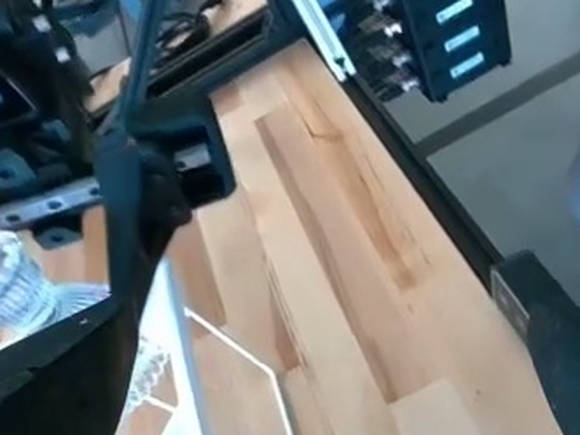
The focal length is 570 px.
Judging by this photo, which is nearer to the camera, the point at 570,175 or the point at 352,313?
the point at 352,313

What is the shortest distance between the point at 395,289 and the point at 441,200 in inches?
3.34

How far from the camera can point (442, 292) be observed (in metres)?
0.40

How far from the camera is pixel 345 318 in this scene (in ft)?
1.39

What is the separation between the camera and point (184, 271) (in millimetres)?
522

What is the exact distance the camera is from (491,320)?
1.233ft

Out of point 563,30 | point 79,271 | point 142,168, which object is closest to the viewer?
point 142,168

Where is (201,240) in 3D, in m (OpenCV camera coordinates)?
(-0.083, 0.022, 0.536)

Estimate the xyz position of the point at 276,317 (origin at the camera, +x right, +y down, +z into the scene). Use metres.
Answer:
(-0.010, 0.079, 0.449)

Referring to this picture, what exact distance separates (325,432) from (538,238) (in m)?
1.16

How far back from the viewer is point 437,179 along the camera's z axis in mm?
465

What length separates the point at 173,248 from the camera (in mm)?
546

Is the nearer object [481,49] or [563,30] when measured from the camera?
[481,49]

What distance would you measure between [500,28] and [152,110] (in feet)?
1.96

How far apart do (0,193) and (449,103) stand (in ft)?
5.45

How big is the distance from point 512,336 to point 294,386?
154 mm

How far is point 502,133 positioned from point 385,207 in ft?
4.20

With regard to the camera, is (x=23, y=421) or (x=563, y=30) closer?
(x=23, y=421)

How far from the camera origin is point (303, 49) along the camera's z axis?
65.1 cm

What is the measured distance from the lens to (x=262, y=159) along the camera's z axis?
0.57 metres

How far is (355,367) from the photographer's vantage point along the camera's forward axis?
396 millimetres

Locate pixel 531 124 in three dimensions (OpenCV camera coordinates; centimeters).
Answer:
(67.7, -25.8, 159.1)

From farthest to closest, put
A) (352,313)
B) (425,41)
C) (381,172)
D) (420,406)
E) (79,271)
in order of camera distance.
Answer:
(425,41) → (79,271) → (381,172) → (352,313) → (420,406)
